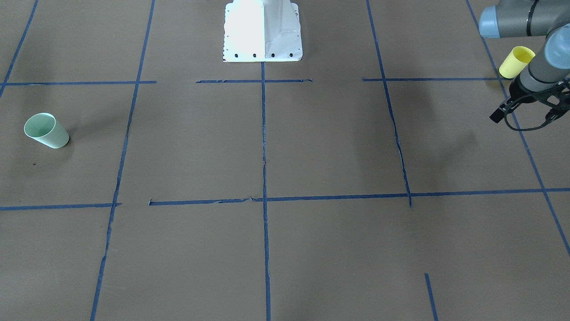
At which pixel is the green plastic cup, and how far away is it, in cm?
(44, 128), 84.8 cm
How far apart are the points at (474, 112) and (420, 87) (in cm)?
18.2
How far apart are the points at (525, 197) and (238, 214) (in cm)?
80.3
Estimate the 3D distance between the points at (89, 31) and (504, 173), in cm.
139.2
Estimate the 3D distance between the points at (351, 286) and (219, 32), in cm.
90.4
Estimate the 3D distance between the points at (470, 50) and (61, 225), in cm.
137.2
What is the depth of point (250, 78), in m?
0.99
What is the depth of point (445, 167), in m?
0.89
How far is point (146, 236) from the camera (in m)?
0.78
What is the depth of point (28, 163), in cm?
84.6
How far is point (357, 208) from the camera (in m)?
0.84
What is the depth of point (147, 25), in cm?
106.8
